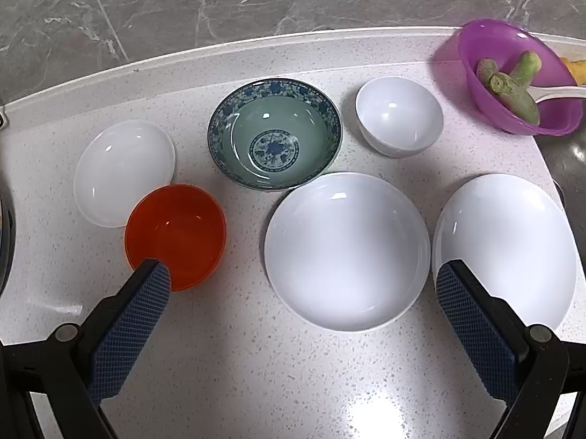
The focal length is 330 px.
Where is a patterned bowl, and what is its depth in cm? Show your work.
Location: (276, 140)
Endpoints: (207, 134), (341, 134)
Apparent size = 341 - 207 = 134 px
True size ≈ 15.4 cm
Depth = focal length * true size / apparent size = 330 * 15.4 / 134 = 37.9 cm
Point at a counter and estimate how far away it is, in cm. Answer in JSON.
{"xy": [292, 384], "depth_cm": 29.2}
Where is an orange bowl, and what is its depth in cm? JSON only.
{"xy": [176, 236], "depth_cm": 34.9}
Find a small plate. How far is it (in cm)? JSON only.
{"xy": [123, 169], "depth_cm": 38.4}
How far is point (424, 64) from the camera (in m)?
0.488
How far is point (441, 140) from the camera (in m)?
0.422
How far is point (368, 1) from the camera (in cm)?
38.6
